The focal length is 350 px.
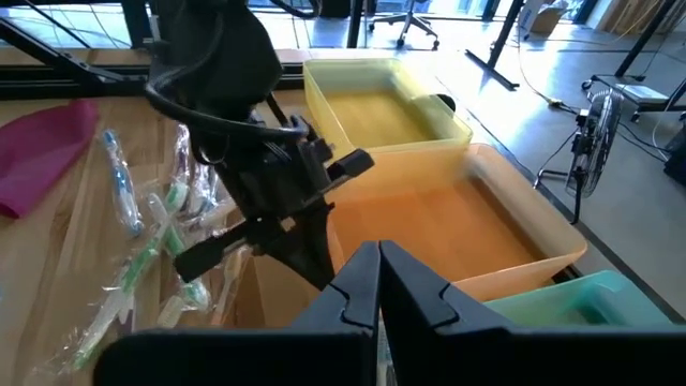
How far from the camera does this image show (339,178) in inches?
11.90

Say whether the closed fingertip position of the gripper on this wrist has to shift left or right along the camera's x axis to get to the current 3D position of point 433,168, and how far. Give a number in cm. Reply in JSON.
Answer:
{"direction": "right", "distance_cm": 10.1}

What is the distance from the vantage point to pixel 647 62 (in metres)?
3.527

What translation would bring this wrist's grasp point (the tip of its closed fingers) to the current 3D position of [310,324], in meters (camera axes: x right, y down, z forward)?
(-0.017, 0.004, -0.051)

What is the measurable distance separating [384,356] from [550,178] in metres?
2.136

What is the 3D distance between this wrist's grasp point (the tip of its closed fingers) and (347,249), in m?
0.279

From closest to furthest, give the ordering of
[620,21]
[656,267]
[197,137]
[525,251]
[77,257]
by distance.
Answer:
[197,137], [77,257], [525,251], [656,267], [620,21]

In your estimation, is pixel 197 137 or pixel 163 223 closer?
pixel 197 137

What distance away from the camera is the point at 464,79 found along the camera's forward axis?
2.953 meters

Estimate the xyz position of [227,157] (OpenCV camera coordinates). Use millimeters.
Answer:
(-88, -26, 250)

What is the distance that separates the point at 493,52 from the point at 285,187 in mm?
3479

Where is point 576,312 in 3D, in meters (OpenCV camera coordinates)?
(0.235, 0.125, 0.359)

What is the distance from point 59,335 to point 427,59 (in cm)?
332.2

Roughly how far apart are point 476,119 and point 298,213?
2.451m

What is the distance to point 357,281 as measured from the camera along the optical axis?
2.98 inches

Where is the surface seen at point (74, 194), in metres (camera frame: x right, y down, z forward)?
(-0.307, 0.002, 0.383)

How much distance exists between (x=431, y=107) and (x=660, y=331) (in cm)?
57.0

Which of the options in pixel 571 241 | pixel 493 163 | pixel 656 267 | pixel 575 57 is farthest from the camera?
pixel 575 57

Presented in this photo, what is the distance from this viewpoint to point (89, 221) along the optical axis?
1.180 feet

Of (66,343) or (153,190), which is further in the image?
(153,190)

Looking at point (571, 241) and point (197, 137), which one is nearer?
point (197, 137)

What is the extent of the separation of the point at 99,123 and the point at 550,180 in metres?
2.164

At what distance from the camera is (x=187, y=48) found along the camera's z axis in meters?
0.203

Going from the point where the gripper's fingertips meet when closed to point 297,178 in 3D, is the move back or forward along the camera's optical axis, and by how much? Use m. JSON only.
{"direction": "forward", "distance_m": 0.131}

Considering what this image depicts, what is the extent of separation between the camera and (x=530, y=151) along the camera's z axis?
2251mm

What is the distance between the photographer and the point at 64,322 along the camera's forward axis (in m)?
0.283

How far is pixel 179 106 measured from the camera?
19.8 cm
